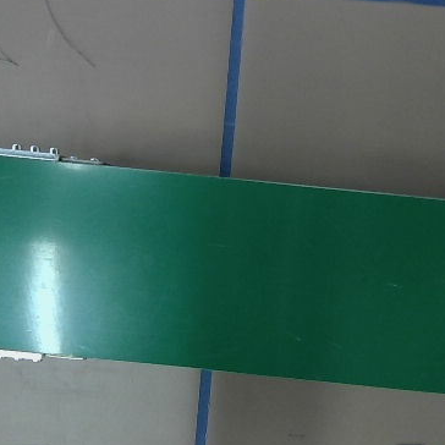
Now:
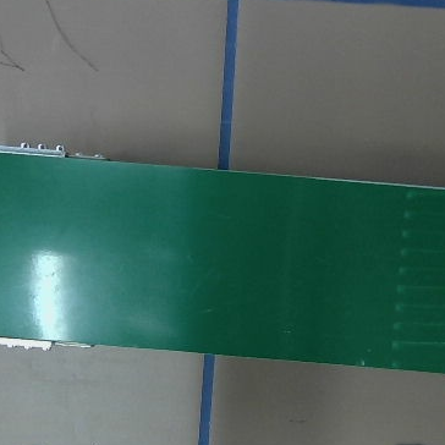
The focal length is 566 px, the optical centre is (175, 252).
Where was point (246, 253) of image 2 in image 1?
[247, 266]
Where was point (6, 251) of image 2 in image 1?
out of view
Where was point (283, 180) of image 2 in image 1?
[288, 190]
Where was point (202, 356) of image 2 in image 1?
[198, 370]
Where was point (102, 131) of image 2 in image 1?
[98, 131]
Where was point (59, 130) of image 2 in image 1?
[53, 129]
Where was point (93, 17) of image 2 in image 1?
[91, 10]
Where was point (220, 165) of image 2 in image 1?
[222, 171]
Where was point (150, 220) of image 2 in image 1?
[148, 230]
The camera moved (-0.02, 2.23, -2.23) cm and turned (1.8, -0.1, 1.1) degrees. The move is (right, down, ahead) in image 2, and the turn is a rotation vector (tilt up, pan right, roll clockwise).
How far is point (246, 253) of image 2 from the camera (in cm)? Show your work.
Match in image 1: (247, 266)
Lens distortion: small
Corrected for the turn = (247, 266) rotated by (-1.8, 0.1, -1.1) degrees = (249, 282)
Disparity in y = 282 - 253 = 29 px
Pixels from centre = 282 - 252 = 30 px
Depth = (focal length × move down - pixels from centre × move ahead) / disparity = (566 × 2.23 - 30 × (-2.23)) / 29 = (1262.18 - (-66.9)) / 29 = 1329.08 / 29 = 45.8 cm
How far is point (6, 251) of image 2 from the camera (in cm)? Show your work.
Match in image 1: out of view, so can't triangulate
Depth by eye ≈ 46.0 cm
